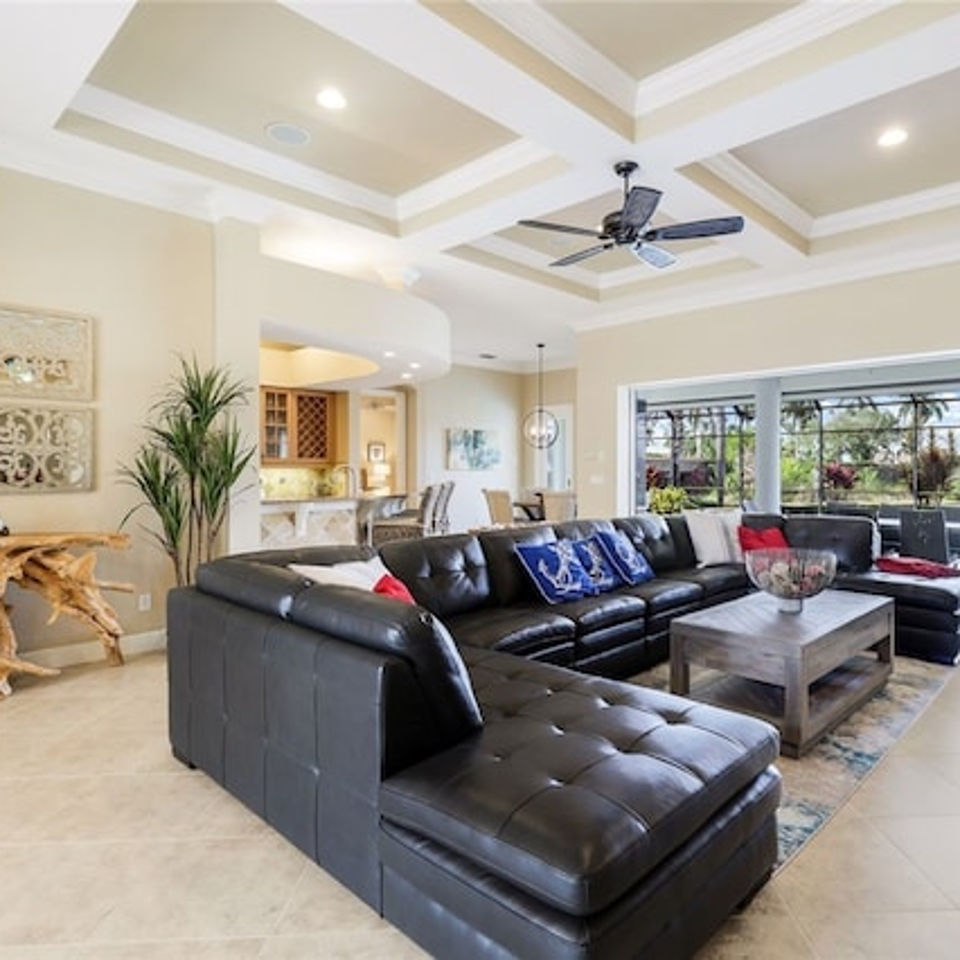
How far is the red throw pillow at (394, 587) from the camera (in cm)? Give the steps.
Edge pixels: (372, 587), (416, 601)
Real size: about 18.4 cm
Size in the image = sqrt((416 - 372)^2 + (601 - 587)^2) = 46 px
Focal length: about 640 px
Distance from the camera = focal length * real size / size in the image = 640 * 18.4 / 46 = 256.0 cm
